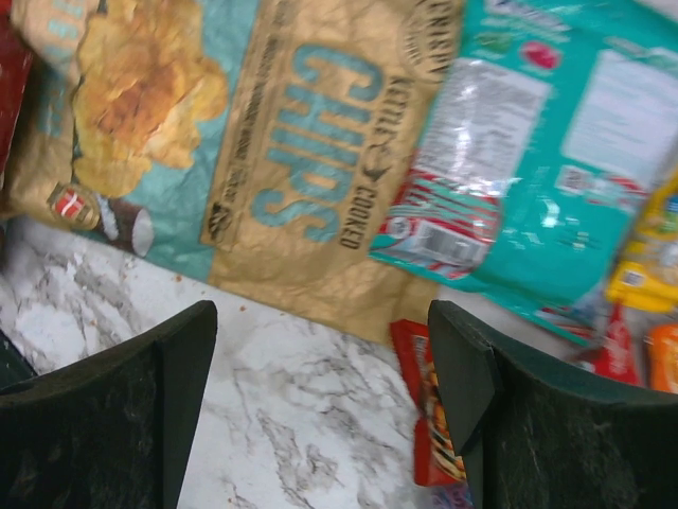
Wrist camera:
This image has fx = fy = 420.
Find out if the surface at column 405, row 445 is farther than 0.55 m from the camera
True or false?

False.

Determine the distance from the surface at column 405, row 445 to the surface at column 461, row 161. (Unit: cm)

18.1 cm.

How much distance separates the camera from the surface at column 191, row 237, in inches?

10.0 in.

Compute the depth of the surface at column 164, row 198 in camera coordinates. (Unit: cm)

24.2 cm.

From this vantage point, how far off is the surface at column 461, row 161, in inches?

8.4 in.

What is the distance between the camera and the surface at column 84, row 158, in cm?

23.2 cm.

